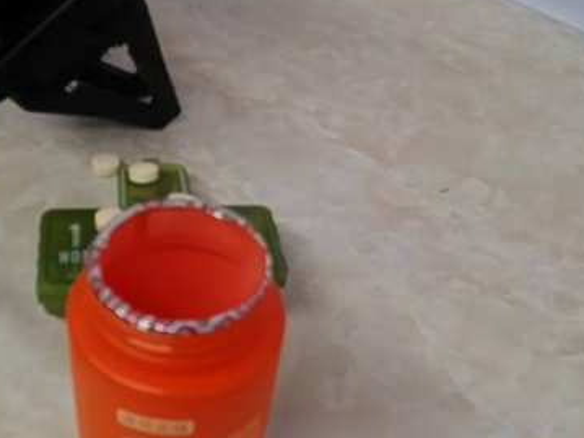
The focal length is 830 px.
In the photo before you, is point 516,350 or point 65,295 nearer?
point 65,295

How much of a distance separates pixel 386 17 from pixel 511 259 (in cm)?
20.3

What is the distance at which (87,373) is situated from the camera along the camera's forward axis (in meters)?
0.187

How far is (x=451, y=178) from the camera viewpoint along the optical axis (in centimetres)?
39.0

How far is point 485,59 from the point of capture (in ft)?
1.562

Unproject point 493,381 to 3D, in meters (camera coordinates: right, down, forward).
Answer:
(0.076, 0.061, 0.303)

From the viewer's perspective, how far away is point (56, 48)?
0.989ft

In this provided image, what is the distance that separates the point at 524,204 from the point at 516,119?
0.071 m

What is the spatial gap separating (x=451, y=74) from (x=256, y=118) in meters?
0.124

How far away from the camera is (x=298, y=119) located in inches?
16.05

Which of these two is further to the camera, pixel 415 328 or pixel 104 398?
pixel 415 328

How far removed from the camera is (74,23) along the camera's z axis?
0.295 meters

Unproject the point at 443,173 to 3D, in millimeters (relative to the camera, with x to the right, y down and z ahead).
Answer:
(72, -22, 391)

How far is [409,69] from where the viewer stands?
45.6 centimetres

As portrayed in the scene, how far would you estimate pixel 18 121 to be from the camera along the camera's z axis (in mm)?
379

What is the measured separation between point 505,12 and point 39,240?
0.356m

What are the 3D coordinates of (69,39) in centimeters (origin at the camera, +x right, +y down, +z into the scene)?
(-8.3, -6.7, 30.2)

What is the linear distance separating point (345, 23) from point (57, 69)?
0.218 metres

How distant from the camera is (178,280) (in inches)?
8.02

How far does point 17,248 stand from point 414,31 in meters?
0.276

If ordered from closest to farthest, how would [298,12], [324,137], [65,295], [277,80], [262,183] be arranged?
[65,295] → [262,183] → [324,137] → [277,80] → [298,12]

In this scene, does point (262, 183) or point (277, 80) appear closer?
point (262, 183)

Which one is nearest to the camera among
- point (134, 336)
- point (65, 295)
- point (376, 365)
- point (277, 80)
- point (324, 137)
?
point (134, 336)
